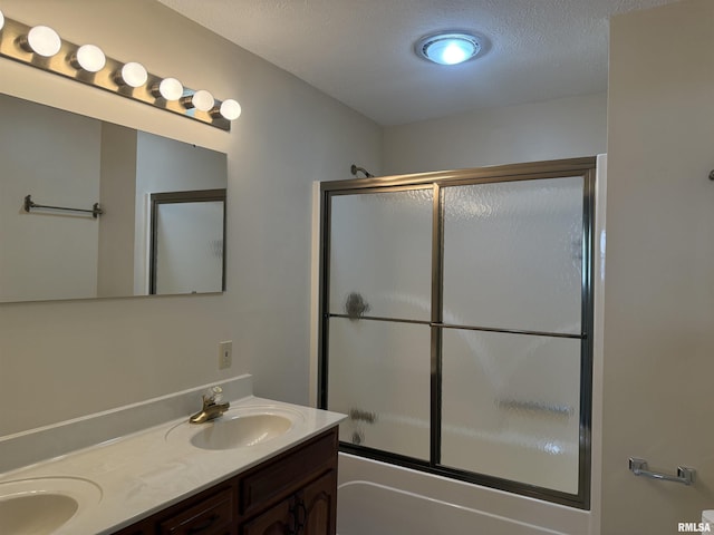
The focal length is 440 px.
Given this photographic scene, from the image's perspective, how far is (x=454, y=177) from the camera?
223 cm

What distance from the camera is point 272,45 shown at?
204 centimetres

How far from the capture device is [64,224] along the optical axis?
4.61 feet

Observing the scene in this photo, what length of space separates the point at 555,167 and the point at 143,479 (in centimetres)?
198

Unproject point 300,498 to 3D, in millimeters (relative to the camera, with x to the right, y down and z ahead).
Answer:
(-206, 845, 1594)

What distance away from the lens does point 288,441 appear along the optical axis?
1.52 meters

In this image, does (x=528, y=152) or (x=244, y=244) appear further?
(x=528, y=152)

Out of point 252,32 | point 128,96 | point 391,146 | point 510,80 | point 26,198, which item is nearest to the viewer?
point 26,198

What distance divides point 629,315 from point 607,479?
67 centimetres

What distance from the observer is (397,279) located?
2438mm

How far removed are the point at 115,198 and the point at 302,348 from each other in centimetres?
131

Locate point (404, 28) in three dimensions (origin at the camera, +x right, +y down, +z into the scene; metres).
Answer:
(0.20, -1.02, 1.87)

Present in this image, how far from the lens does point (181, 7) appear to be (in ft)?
5.68

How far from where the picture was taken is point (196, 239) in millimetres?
1880

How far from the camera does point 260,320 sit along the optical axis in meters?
2.19

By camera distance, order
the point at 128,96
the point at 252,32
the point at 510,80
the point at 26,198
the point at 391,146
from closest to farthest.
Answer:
the point at 26,198 → the point at 128,96 → the point at 252,32 → the point at 510,80 → the point at 391,146

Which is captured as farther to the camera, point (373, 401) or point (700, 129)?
point (373, 401)

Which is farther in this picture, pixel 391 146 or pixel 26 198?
pixel 391 146

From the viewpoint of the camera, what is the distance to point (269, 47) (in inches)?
81.3

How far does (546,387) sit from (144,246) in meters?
1.85

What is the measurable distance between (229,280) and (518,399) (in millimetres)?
1497

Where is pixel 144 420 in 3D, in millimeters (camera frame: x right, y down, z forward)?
(-792, 572, 1627)

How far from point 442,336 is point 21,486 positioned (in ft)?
5.78
